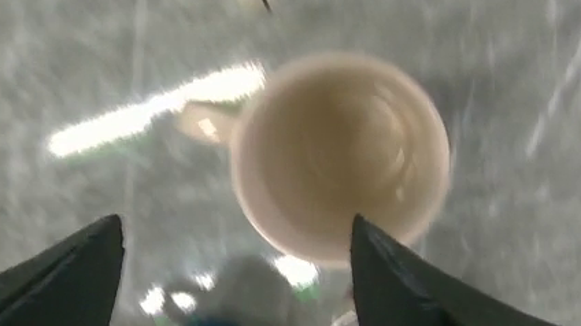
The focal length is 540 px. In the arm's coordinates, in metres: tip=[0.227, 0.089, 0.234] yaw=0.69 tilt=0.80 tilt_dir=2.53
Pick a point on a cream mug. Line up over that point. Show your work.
Cream mug: at (295, 140)
Going straight down, the gripper lands at: (309, 177)
Gap right in the image ~ -0.007 m
Gap up in the image ~ 0.019 m
Image right, in the arm's axes = (cos(yaw), sin(yaw)) = (cos(0.69), sin(0.69)) = (0.771, 0.637)
Image up, in the arm's axes = (-sin(yaw), cos(yaw)) = (-0.637, 0.771)
Move = gap right * image right + gap up * image up = -0.007 * (0.771, 0.637) + 0.019 * (-0.637, 0.771) = (-0.017, 0.010) m
Goal = tip + move = (0.227, 0.089) + (-0.017, 0.010) = (0.210, 0.099) m
Distance to move = sqrt((-0.017)**2 + 0.010**2) = 0.01972 m
Lined up to begin with (within 0.02 m)? 0.01972 < 0.02, so yes
